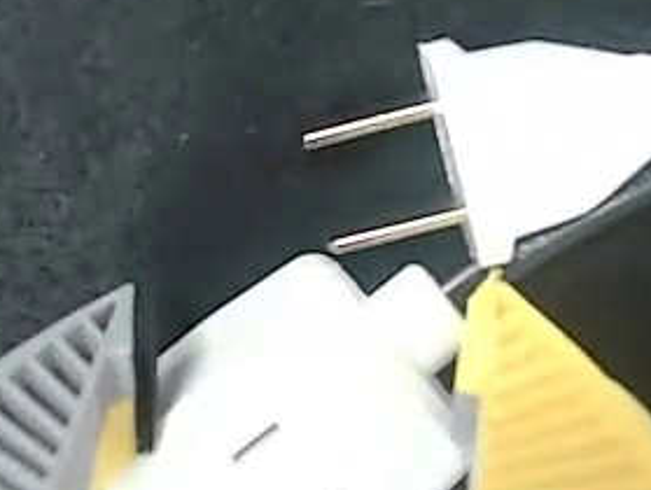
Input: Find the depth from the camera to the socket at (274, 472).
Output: 122 millimetres or so.
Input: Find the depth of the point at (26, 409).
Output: 102 millimetres or so.
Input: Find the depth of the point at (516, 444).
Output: 102 millimetres or so.
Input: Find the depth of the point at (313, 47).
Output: 121 millimetres or so.
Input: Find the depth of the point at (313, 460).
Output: 122 millimetres or so.
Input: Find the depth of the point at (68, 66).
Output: 120 millimetres or so.
